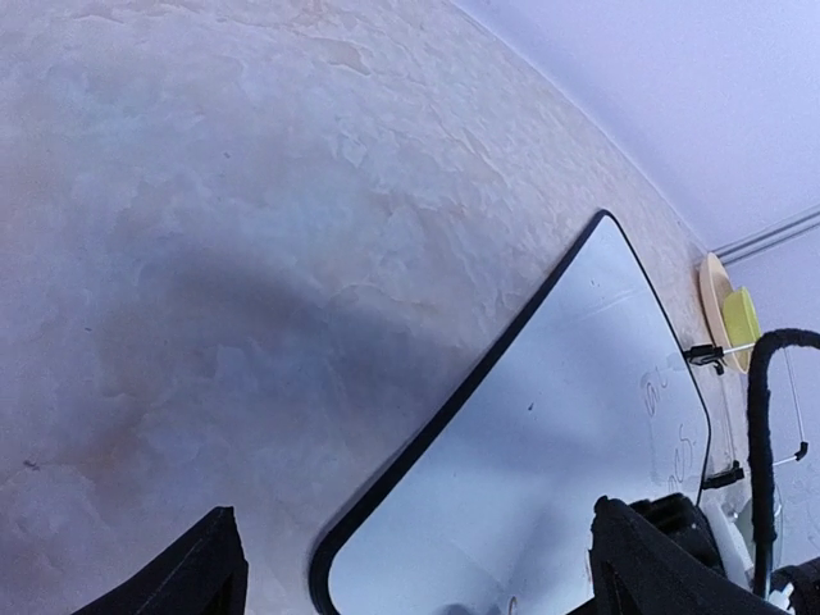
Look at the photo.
<question>How far does the hand have to reach forward to get level with the whiteboard at [579, 410]?
A) 0.158 metres
B) 0.223 metres</question>
<answer>A)</answer>
<question>Tell me whether the whiteboard at [579, 410] sits left of the fingers.
A) No
B) Yes</question>
<answer>A)</answer>
